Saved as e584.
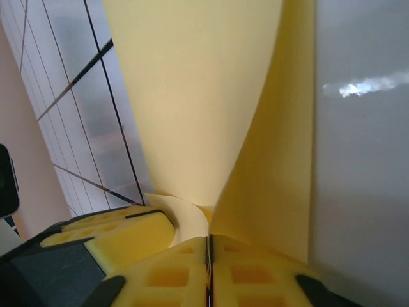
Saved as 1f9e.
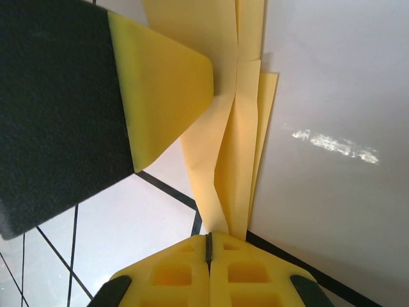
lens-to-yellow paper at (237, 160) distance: 3 inches
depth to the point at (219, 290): 2 inches
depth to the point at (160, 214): 5 inches
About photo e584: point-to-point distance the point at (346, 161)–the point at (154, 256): 2 inches
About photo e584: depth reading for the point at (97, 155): 9 inches
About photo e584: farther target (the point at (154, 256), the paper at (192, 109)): the paper at (192, 109)
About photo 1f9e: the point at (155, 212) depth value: 5 inches
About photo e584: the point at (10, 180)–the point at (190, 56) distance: 5 inches
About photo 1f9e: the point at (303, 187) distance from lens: 3 inches
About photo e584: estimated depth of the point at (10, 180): 6 inches
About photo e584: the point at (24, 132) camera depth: 22 inches
